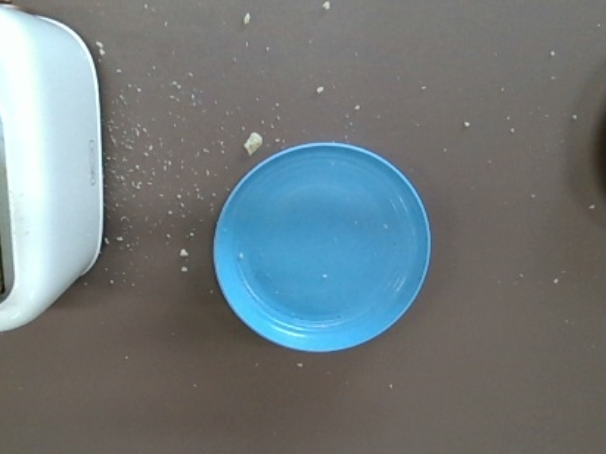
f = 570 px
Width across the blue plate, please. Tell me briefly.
Just about 197 mm.
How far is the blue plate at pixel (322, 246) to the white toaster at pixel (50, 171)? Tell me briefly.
259 mm or so.
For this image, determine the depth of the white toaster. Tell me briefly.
I'd estimate 383 mm.
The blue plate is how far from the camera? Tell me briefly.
It's about 537 mm away.
